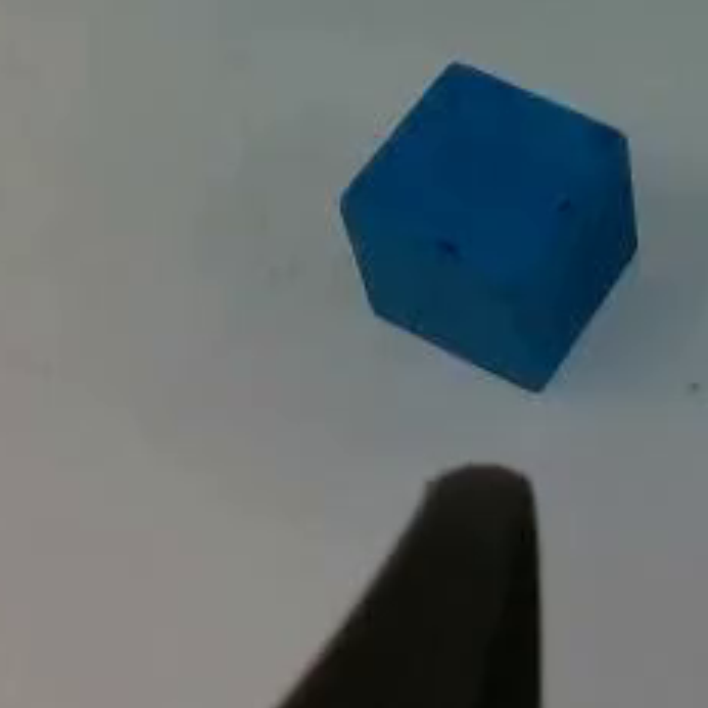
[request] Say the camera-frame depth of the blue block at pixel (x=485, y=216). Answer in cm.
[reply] 42.0 centimeters.
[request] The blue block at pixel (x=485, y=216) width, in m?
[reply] 0.067 meters.
